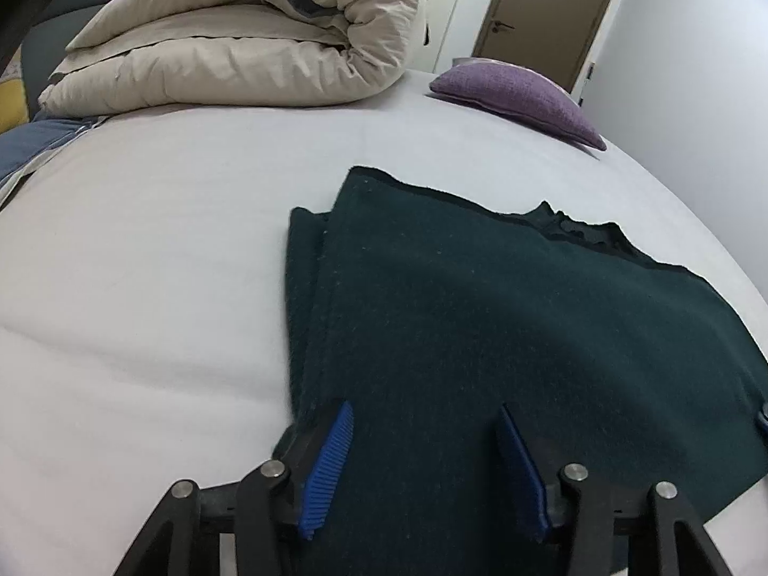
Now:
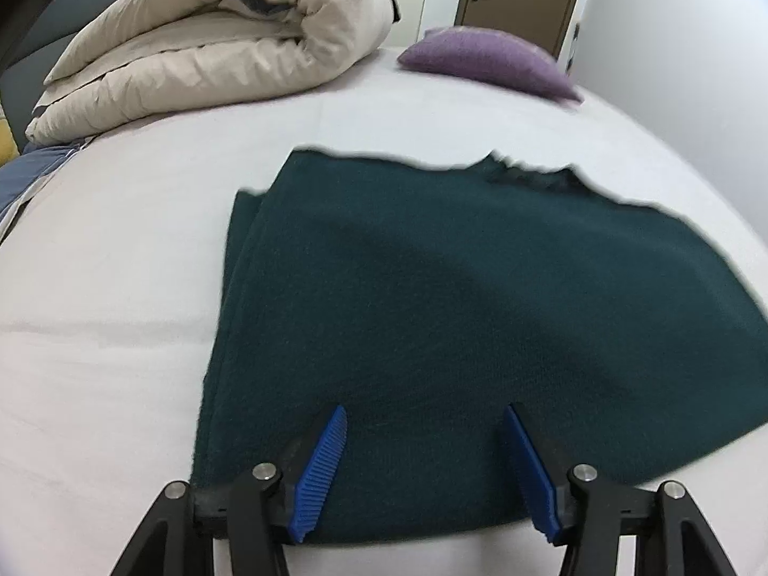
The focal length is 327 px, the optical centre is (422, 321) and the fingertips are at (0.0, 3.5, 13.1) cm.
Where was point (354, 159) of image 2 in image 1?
[422, 191]
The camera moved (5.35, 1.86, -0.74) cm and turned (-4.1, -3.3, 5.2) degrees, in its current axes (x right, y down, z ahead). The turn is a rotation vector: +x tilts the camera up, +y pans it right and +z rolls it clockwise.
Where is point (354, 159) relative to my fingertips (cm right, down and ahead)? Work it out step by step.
Same point in image 1: (422, 191)
Lens distortion: too large to triangulate
Depth by eye ≈ 24.2 cm
Right of the camera ≈ -5.6 cm
Down from the camera ≈ -13.3 cm
Offset = (right, down, depth) - fingertips = (-5.6, -13.3, 24.2) - (0.0, 3.5, 13.1) = (-5.6, -16.8, 11.1) cm
Would the fingertips close on that exact spot? no
